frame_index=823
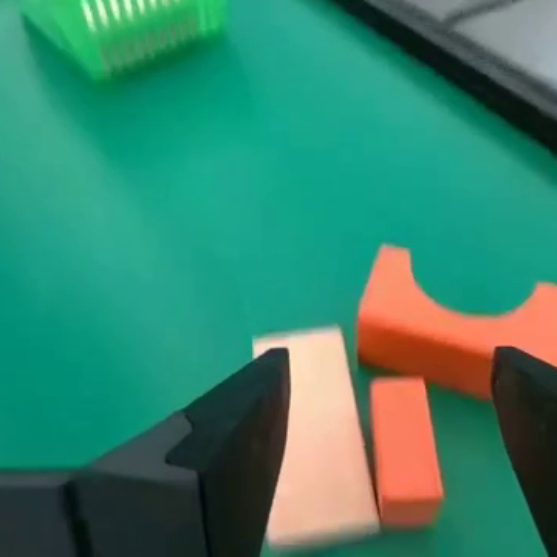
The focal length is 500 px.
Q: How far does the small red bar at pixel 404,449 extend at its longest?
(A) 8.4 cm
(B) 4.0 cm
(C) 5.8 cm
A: (B) 4.0 cm
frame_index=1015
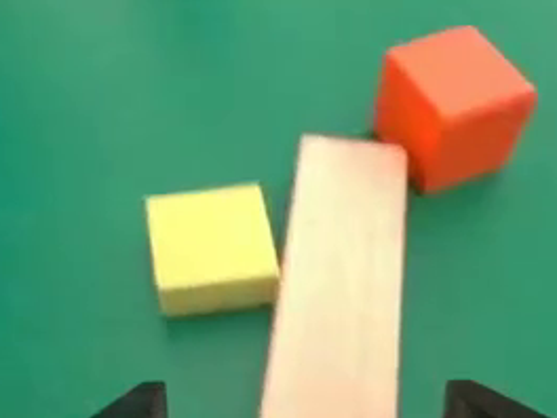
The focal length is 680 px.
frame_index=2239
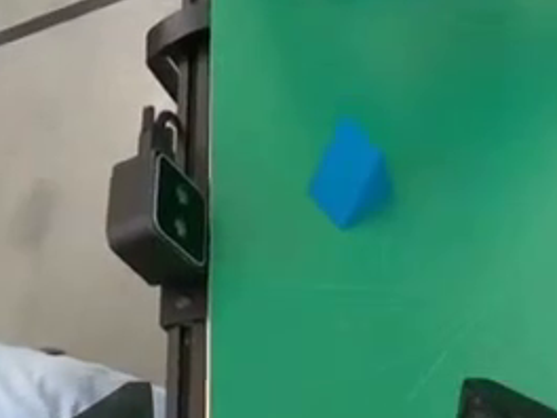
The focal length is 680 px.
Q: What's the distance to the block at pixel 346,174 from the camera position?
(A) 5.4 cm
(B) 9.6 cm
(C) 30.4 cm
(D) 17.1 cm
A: (C) 30.4 cm
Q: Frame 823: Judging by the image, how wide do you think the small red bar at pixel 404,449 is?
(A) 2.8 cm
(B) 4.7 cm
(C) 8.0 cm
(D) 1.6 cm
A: (D) 1.6 cm
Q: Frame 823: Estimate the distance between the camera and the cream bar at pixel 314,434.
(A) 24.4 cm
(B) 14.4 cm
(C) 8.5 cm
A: (B) 14.4 cm
